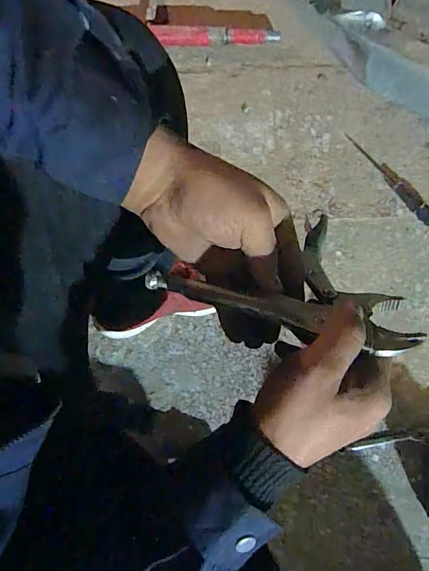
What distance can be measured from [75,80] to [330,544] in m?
0.746

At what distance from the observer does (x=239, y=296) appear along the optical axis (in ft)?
1.062

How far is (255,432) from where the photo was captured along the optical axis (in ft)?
0.853

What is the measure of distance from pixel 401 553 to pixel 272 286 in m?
0.623

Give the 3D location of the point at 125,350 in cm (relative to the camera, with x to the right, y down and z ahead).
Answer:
(-15.9, 12.9, 79.7)

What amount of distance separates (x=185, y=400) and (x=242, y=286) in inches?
18.91

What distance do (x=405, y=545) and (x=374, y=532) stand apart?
0.058m

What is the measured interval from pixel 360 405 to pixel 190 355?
55.2 centimetres

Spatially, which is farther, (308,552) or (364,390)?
(308,552)

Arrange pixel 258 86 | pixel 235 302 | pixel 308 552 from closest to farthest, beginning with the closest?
pixel 235 302 < pixel 308 552 < pixel 258 86

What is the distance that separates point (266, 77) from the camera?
3.127 feet

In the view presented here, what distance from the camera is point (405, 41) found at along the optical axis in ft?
1.399

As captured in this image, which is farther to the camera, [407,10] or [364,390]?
[407,10]

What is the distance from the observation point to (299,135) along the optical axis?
2.976ft

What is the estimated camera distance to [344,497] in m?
0.678

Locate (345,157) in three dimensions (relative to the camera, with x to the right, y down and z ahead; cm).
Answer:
(28.9, -26.7, 87.3)

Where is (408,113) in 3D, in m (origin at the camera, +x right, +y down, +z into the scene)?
(0.427, -0.366, 0.870)

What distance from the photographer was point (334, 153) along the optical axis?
2.886 feet

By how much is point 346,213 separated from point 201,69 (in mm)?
472

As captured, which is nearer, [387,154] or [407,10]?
[407,10]

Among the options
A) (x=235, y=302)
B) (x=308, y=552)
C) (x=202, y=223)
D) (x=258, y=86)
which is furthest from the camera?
(x=258, y=86)

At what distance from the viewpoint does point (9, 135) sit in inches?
11.38

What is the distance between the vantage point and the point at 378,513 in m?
0.661
